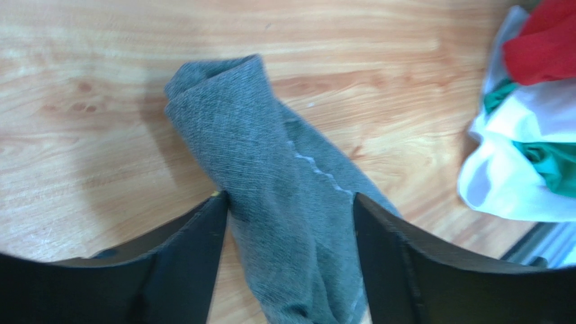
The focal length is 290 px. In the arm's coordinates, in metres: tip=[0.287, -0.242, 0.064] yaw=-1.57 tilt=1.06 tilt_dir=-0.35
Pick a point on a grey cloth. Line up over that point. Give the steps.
Grey cloth: at (286, 176)
Where the gripper would land: (283, 201)
Error right in the picture ~ 0.003 m
Error up in the picture ~ 0.013 m
Picture right, in the arm's axes = (cos(yaw), sin(yaw)) = (cos(-1.57), sin(-1.57)) = (0.001, -1.000)
Picture up, in the arm's axes = (-sin(yaw), cos(yaw)) = (1.000, 0.001)
Move = error right * picture right + error up * picture up = 0.003 * (0.001, -1.000) + 0.013 * (1.000, 0.001) = (0.013, -0.003) m
Target = tip + move = (0.287, -0.242) + (0.013, -0.003) = (0.300, -0.245) m
Distance to move = sqrt(0.013**2 + (-0.003)**2) = 0.013 m
Lined up before the move (within 0.02 m)? 0.013 < 0.02, so yes
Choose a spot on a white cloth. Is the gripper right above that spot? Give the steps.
White cloth: at (502, 189)
Where the gripper would land: (283, 201)
Error right in the picture ~ 0.316 m
Error up in the picture ~ 0.009 m
Picture right, in the arm's axes = (cos(yaw), sin(yaw)) = (cos(-1.57), sin(-1.57)) = (0.001, -1.000)
Picture up, in the arm's axes = (-sin(yaw), cos(yaw)) = (1.000, 0.001)
Move = error right * picture right + error up * picture up = 0.316 * (0.001, -1.000) + 0.009 * (1.000, 0.001) = (0.009, -0.316) m
Target = tip + move = (0.287, -0.242) + (0.009, -0.316) = (0.296, -0.558) m
Distance to move = sqrt(0.009**2 + (-0.316)**2) = 0.316 m
Lined up (within 0.02 m)? 0.316 >= 0.02, so no
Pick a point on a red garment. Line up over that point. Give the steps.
Red garment: at (541, 51)
Where the gripper would land: (283, 201)
Error right in the picture ~ 0.335 m
Error up in the picture ~ 0.170 m
Picture right, in the arm's axes = (cos(yaw), sin(yaw)) = (cos(-1.57), sin(-1.57)) = (0.001, -1.000)
Picture up, in the arm's axes = (-sin(yaw), cos(yaw)) = (1.000, 0.001)
Move = error right * picture right + error up * picture up = 0.335 * (0.001, -1.000) + 0.170 * (1.000, 0.001) = (0.170, -0.335) m
Target = tip + move = (0.287, -0.242) + (0.170, -0.335) = (0.457, -0.577) m
Distance to move = sqrt(0.170**2 + (-0.335)**2) = 0.376 m
Lined up before the move (within 0.02 m)? 0.376 >= 0.02, so no
